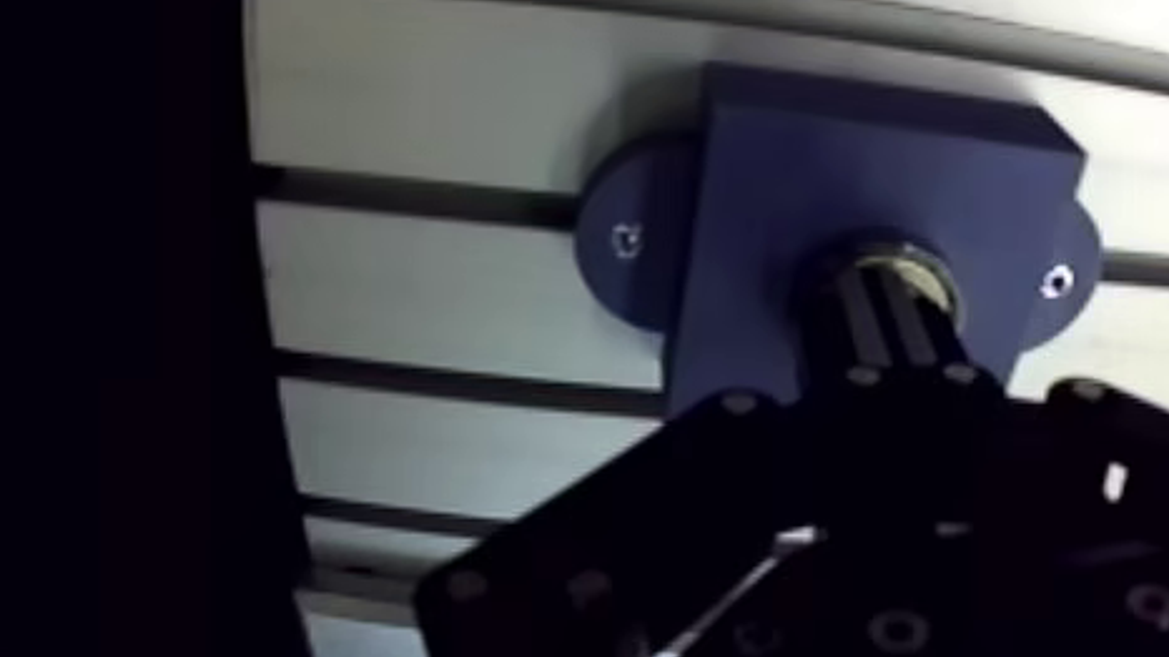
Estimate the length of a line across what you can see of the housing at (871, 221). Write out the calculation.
Real size ≈ 10.3 cm
Edge pixels: (575, 251), (1079, 201)
Size in pixels = √((1079 - 575)² + (251 - 201)²) = 506 px
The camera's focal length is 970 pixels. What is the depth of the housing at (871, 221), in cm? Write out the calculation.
Depth = focal length × real size / size in pixels = 970 × 10.3 / 506 = 19.7 cm
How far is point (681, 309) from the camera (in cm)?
19.0
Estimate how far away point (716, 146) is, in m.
0.17
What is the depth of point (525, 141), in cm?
19.8
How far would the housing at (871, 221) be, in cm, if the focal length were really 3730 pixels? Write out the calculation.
Depth = focal length × real size / size in pixels = 3730 × 10.3 / 506 = 75.9 cm
